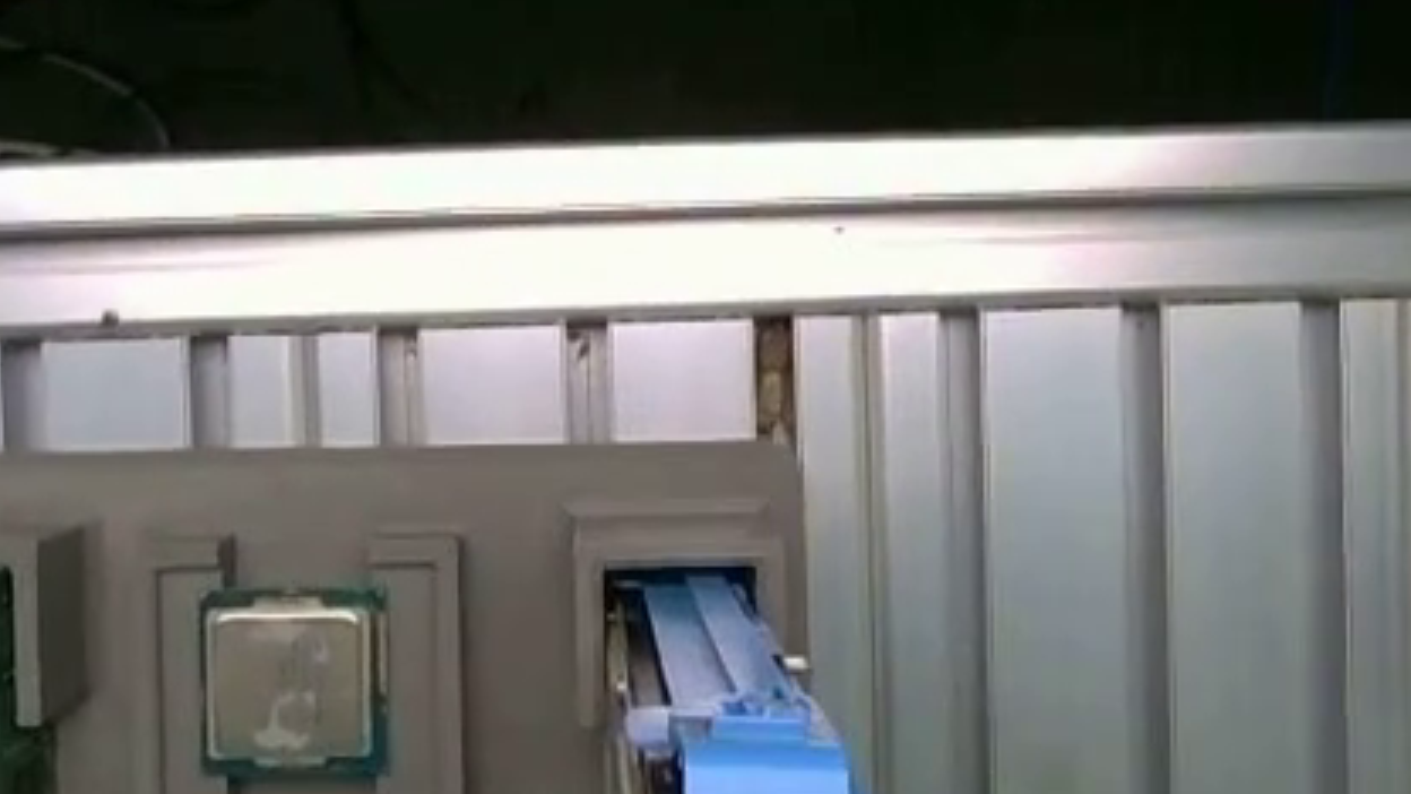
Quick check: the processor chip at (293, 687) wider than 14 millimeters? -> Yes.
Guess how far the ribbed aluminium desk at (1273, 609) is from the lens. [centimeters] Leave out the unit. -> 28.8
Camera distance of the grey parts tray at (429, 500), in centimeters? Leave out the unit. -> 27.3
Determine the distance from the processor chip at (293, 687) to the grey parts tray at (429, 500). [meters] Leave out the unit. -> 0.044
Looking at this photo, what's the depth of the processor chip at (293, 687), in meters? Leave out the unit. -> 0.261
